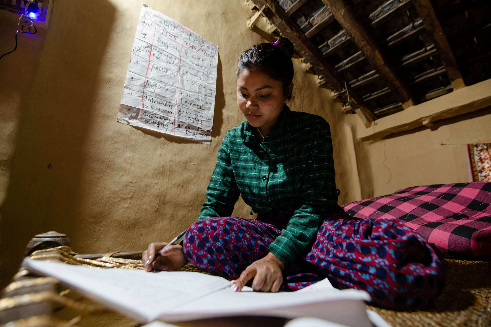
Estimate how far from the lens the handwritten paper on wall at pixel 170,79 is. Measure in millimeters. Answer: about 1251 mm
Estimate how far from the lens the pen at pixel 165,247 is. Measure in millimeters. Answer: about 661 mm
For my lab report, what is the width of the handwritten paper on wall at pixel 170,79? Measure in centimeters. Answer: about 45.8 cm
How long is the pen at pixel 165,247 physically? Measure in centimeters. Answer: about 14.8 cm
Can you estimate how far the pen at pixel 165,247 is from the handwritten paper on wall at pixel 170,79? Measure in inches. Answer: about 34.6 in
